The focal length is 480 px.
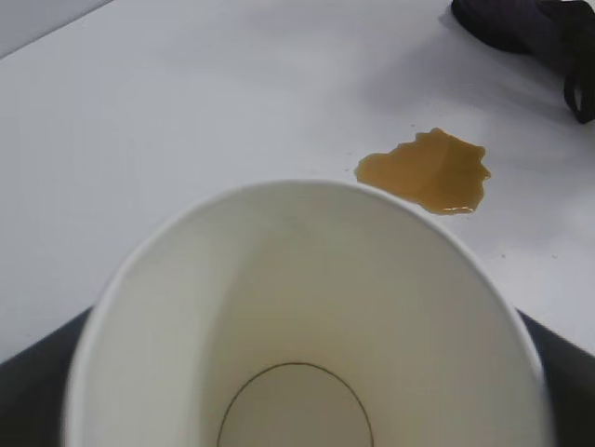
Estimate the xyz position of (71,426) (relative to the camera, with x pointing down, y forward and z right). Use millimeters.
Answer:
(34, 77, -37)

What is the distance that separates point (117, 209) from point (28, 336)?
7.1 cm

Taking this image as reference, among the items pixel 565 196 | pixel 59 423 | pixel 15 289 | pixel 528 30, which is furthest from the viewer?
pixel 528 30

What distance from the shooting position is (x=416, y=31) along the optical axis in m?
0.329

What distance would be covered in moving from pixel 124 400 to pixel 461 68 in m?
0.288

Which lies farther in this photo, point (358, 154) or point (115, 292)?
point (358, 154)

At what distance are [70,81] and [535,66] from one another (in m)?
0.291

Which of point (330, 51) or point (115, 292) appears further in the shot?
point (330, 51)

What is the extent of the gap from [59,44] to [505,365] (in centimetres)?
31.2

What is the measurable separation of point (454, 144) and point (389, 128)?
38 mm

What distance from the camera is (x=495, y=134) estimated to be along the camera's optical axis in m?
0.282

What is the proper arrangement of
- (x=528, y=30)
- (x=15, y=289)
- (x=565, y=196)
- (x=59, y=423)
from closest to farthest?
(x=59, y=423) < (x=15, y=289) < (x=565, y=196) < (x=528, y=30)

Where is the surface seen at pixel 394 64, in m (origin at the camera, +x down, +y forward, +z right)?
(-0.094, 0.311, 0.059)

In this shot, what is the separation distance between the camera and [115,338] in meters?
0.089

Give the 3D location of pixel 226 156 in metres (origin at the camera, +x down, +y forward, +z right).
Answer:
(-0.030, 0.267, -0.043)

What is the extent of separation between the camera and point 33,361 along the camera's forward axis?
0.280 feet

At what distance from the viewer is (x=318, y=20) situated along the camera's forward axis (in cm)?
33.0

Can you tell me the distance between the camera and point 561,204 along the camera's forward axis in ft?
0.849

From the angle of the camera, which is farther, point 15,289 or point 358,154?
point 358,154

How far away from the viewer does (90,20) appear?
31.5 cm

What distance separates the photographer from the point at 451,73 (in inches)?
12.13

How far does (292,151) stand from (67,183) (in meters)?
0.121

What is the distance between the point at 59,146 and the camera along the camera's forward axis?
265 mm
